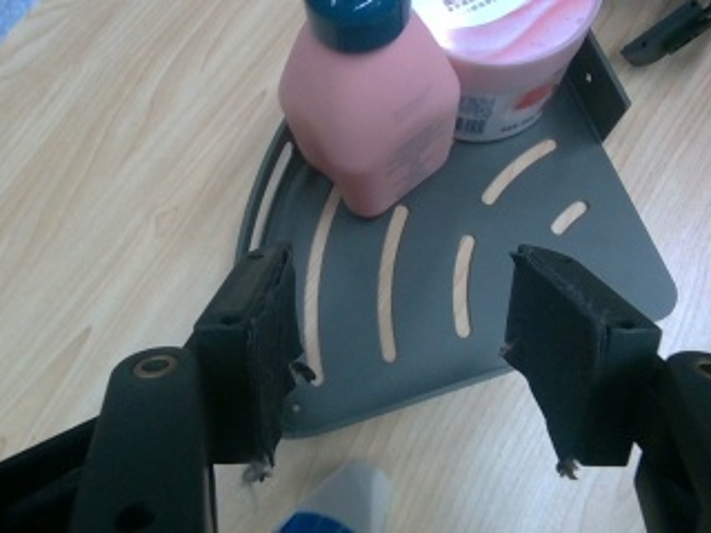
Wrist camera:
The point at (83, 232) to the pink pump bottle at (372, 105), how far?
Around 20.5 cm, point to point.
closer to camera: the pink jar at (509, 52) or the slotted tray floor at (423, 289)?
I'd say the pink jar.
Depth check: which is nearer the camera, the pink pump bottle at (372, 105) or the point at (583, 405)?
The point at (583, 405) is in front.
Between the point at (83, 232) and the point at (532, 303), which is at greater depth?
The point at (83, 232) is farther.
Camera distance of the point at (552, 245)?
It's 26.1 cm away.
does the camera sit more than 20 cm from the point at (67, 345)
yes
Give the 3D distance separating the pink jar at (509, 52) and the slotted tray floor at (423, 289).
Approximately 12.3 cm.
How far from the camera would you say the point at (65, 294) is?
Roughly 28.2 cm.
